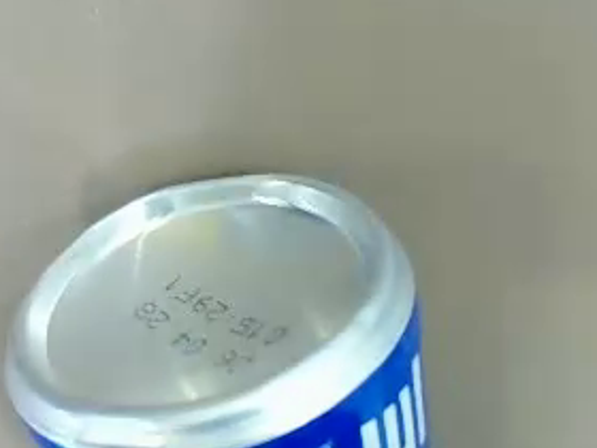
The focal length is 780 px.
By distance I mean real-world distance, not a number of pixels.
Give me the direct distance from pixel (476, 250) to pixel (84, 39).
Answer: Around 8 cm.
Let me check the distance from pixel (555, 278) to pixel (472, 387).
Answer: About 3 cm.
Which of pixel (84, 39) or pixel (372, 327) is the shorter distance from the camera?
Answer: Pixel (372, 327) is the nearer one.
Is the camera more than 7.5 cm away from pixel (476, 250)?
Answer: Yes
What depth would a depth sensor at the camera report for pixel (555, 278)?
Answer: That's 15 cm.
Along the viewing direction, how far away is pixel (474, 389)?
Answer: Its depth is about 16 cm.
